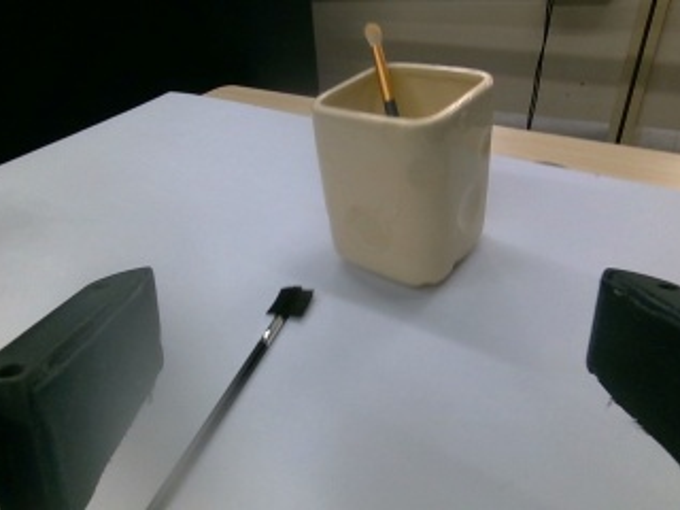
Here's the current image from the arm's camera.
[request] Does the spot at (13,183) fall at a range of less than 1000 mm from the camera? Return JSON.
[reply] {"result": true}
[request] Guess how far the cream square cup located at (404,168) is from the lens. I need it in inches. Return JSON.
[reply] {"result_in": 9.1}
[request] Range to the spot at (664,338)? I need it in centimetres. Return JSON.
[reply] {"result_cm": 7.5}
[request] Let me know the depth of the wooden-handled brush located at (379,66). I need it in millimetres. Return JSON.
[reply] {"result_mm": 283}
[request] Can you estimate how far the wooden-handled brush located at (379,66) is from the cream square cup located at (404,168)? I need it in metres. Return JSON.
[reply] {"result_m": 0.090}
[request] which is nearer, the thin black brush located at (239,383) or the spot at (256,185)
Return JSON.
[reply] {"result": "thin black brush located at (239,383)"}
